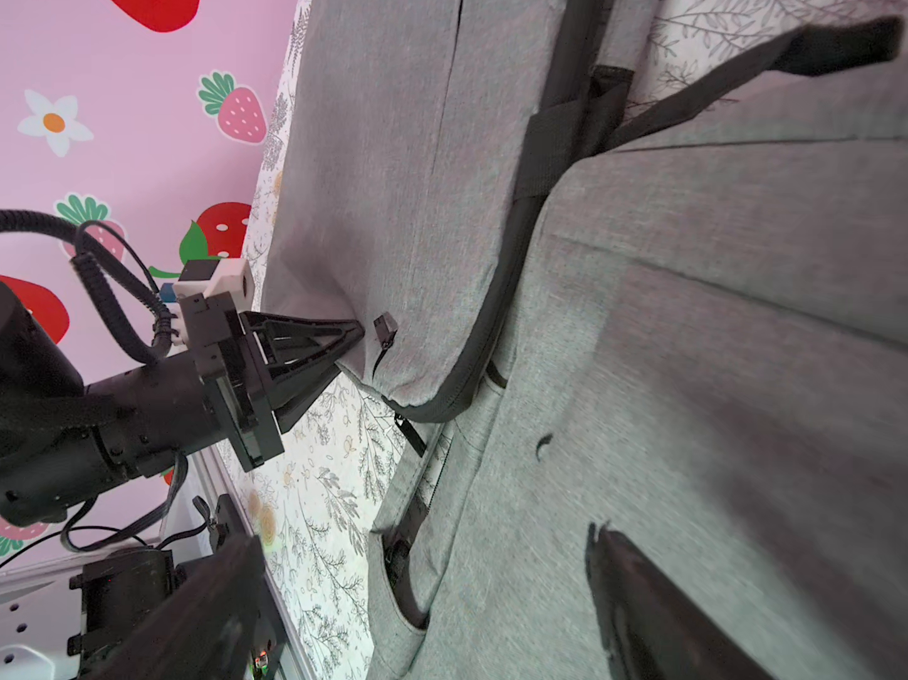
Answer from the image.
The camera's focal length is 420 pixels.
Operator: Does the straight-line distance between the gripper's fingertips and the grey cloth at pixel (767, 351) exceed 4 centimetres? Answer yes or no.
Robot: yes
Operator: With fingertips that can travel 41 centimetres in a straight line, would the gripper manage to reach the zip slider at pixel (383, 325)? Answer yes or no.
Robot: yes
